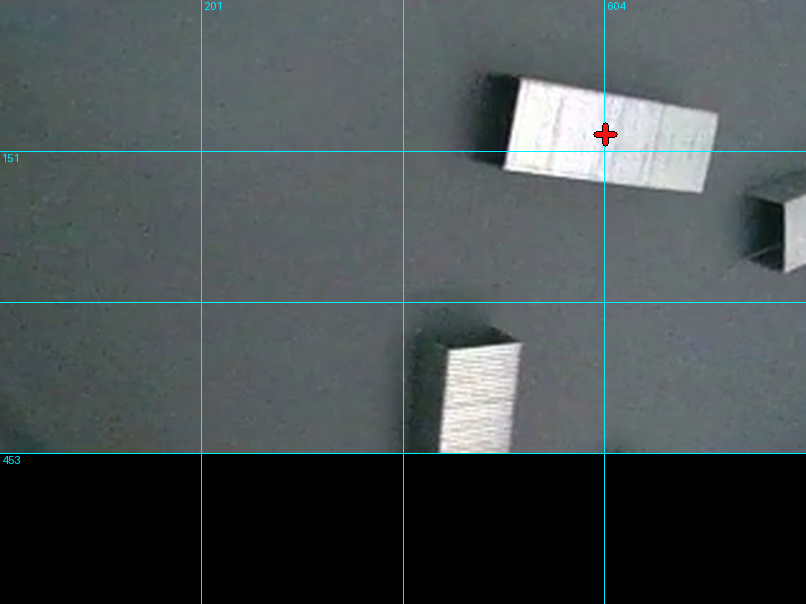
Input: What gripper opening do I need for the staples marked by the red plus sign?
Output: roughly 0.5 inches
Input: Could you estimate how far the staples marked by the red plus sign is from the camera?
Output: roughly 5.6 inches
